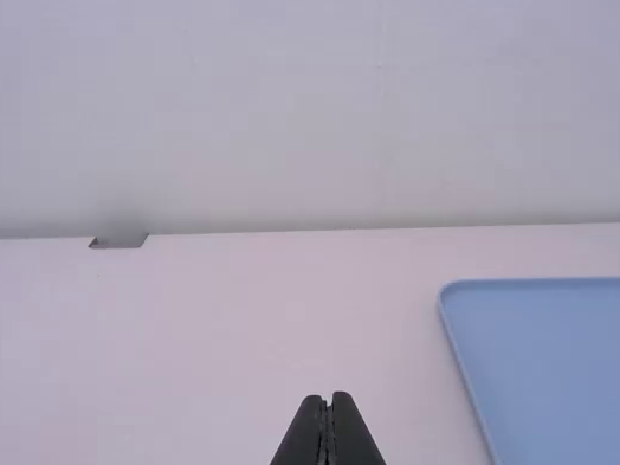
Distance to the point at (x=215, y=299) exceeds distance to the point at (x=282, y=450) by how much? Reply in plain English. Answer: Subtracting the depth of the point at (x=282, y=450) from that of the point at (x=215, y=299) gives 15.5 in.
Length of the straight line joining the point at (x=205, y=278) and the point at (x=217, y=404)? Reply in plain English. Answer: The estimated distance from the point at (x=217, y=404) to the point at (x=205, y=278) is 6.9 in.
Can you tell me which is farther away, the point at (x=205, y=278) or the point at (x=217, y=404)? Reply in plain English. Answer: Of the pair the point at (x=205, y=278) and the point at (x=217, y=404), the one farther out is the point at (x=205, y=278).
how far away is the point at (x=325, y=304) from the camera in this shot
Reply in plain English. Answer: Looking through the camera, the point at (x=325, y=304) is about 17.7 in away.
